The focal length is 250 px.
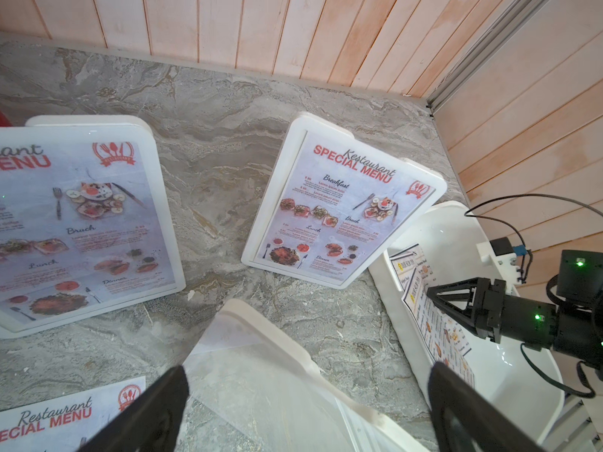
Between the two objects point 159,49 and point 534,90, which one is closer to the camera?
point 159,49

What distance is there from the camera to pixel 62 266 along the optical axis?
0.210 m

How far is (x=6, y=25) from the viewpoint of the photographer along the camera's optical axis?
1.184 feet

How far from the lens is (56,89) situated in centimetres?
35.5

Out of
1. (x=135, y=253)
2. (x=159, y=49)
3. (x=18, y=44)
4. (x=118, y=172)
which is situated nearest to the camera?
(x=118, y=172)

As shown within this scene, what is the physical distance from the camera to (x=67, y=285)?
0.228 metres

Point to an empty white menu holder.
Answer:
(263, 371)

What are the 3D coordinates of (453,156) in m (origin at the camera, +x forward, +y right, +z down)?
(0.679, 0.411, -0.174)

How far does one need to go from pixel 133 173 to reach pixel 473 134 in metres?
0.732

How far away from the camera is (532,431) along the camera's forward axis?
1.160 ft

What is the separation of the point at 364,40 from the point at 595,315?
1.807 feet

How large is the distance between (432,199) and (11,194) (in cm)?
32.5

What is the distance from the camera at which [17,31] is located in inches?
14.60

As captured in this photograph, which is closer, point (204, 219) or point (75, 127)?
point (75, 127)

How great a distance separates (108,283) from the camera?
0.250 metres

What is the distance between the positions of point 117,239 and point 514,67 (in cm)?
76.9

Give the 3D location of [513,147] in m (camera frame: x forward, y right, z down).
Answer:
(0.560, 0.475, -0.165)

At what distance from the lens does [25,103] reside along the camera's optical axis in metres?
0.336
